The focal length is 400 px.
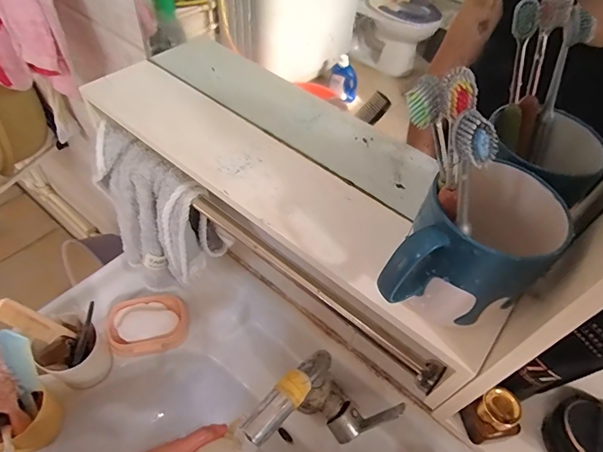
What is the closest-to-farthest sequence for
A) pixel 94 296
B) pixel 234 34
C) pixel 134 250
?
1. pixel 134 250
2. pixel 94 296
3. pixel 234 34

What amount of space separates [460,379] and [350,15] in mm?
2643

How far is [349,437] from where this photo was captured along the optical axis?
0.55 metres

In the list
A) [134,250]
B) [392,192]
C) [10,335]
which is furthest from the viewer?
[134,250]

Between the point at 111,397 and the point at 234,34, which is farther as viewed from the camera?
the point at 234,34

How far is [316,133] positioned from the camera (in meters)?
0.44

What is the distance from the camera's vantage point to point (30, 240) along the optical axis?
5.696ft

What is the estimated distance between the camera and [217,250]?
0.59m

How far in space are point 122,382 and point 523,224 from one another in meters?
0.64

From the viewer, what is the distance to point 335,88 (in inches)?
99.95

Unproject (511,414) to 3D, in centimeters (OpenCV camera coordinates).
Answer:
(16.6, 14.9, 32.0)

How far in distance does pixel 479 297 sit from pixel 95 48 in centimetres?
58.5

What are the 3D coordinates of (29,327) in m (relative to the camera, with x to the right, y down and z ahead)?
(-0.342, 0.127, 0.509)

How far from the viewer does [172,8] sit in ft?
6.96

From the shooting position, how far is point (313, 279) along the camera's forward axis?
40.6 cm

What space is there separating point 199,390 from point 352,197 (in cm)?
46.1

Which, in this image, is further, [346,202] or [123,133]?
[123,133]

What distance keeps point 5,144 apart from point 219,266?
0.62 meters

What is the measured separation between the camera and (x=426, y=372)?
356 millimetres

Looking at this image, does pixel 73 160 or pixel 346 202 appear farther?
pixel 73 160

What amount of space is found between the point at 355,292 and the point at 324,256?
0.130ft

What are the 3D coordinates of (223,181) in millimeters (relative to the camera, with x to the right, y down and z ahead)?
(-75, -43, 391)

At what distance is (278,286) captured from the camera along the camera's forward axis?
2.178ft
